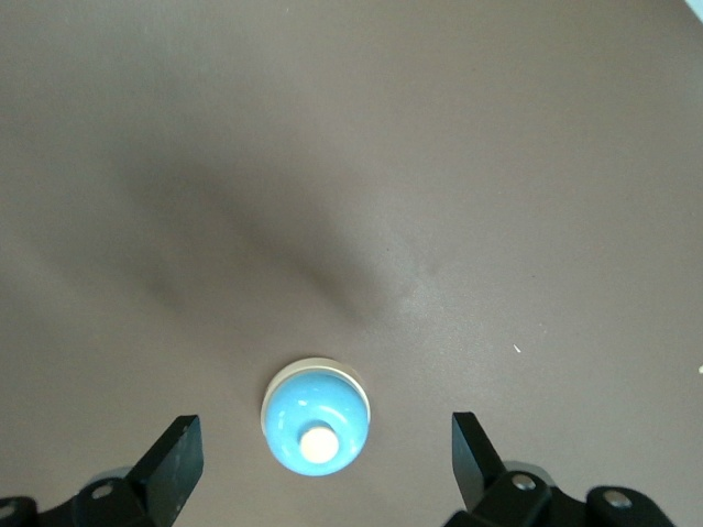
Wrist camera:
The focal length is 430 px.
larger camera distance the spot at (451, 383) or the blue bell at (316, 416):
the spot at (451, 383)
the spot at (147, 80) depth from viewpoint:
9 inches
measured distance the blue bell at (316, 416) to the spot at (610, 131):
9 inches
true distance the spot at (451, 383) to the spot at (331, 168):
6 inches
